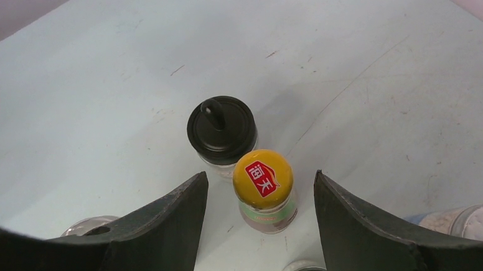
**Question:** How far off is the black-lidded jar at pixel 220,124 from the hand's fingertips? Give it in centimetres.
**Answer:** 9.2

